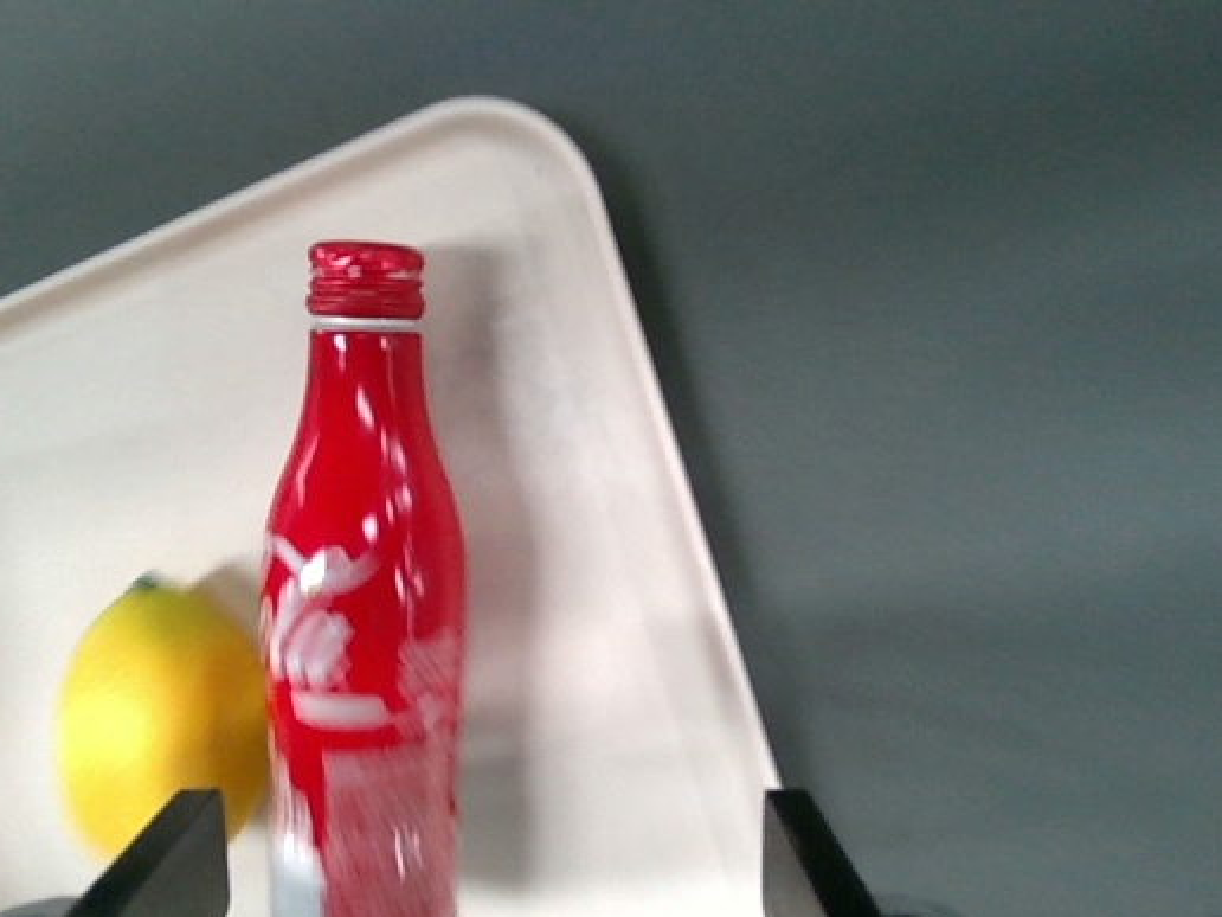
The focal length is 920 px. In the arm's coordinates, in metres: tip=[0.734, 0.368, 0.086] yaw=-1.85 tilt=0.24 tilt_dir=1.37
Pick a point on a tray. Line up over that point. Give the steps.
Tray: pixel (590, 612)
Where the gripper would land: (596, 631)
Offset right in the image ≈ -0.002 m
Offset up in the image ≈ 0.006 m
Image right, in the arm's axes = (cos(yaw), sin(yaw)) = (cos(-1.85), sin(-1.85)) = (-0.276, -0.961)
Image up, in the arm's axes = (-sin(yaw), cos(yaw)) = (0.961, -0.276)
Move = offset right · image right + offset up · image up = -0.002 · (-0.276, -0.961) + 0.006 · (0.961, -0.276) = (0.006, 0.000) m
Target = tip + move = (0.734, 0.368) + (0.006, 0.000) = (0.740, 0.368) m
Distance to move = √(0.006² + 0.000²) = 0.006 m
Lined up before moving (within 0.02 m)? 0.006 < 0.02, so yes
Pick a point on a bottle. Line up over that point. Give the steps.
Bottle: pixel (361, 683)
Where the gripper would land: (596, 631)
Offset right in the image ≈ -0.046 m
Offset up in the image ≈ 0.000 m
Image right, in the arm's axes = (cos(yaw), sin(yaw)) = (cos(-1.85), sin(-1.85)) = (-0.276, -0.961)
Image up, in the arm's axes = (-sin(yaw), cos(yaw)) = (0.961, -0.276)
Move = offset right · image right + offset up · image up = -0.046 · (-0.276, -0.961) + 0.000 · (0.961, -0.276) = (0.013, 0.044) m
Target = tip + move = (0.734, 0.368) + (0.013, 0.044) = (0.747, 0.412) m
Distance to move = √(0.013² + 0.044²) = 0.046 m
Lined up before moving (within 0.02 m)? 0.046 ≥ 0.02, so no
